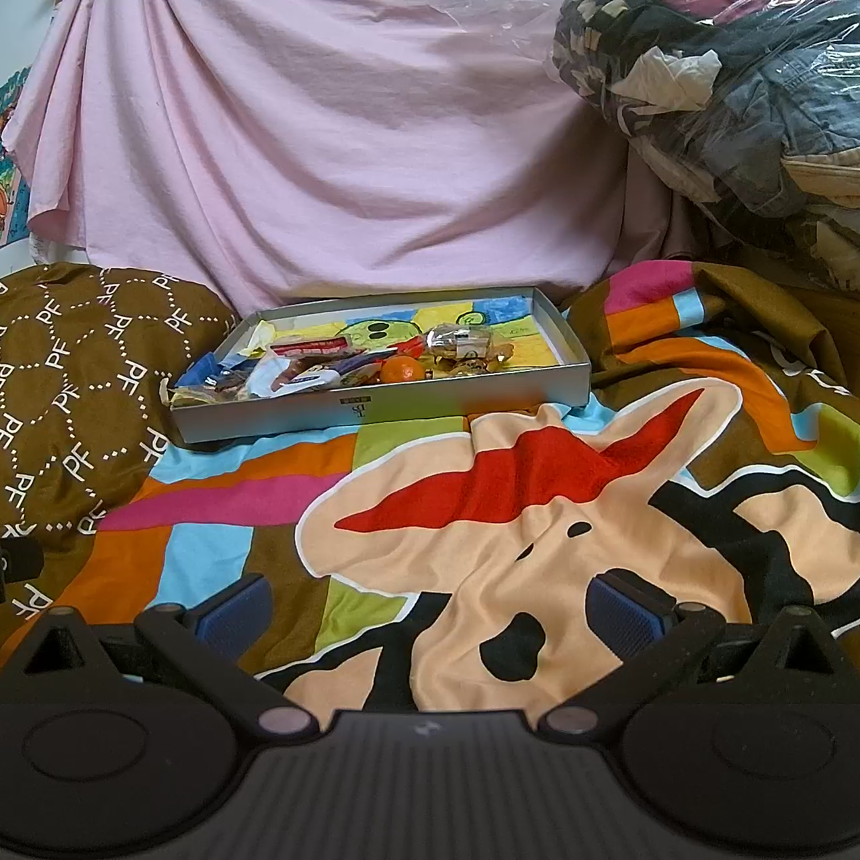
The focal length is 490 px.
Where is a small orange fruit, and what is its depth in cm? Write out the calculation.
Position in the image: (403, 369)
Edge pixels: (380, 370), (423, 368)
Apparent size = √((423 − 380)² + (370 − 368)²) = 43 px
Real size ≈ 3.3 cm
Distance from the camera = focal length × real size ÷ apparent size = 490 × 3.3 ÷ 43 = 37.6 cm
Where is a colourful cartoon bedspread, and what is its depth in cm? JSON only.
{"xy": [525, 530], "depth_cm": 28.7}
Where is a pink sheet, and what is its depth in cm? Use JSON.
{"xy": [327, 146], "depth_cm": 52.0}
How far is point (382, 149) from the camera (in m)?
0.531
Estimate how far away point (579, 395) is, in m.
0.364
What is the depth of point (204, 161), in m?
0.515
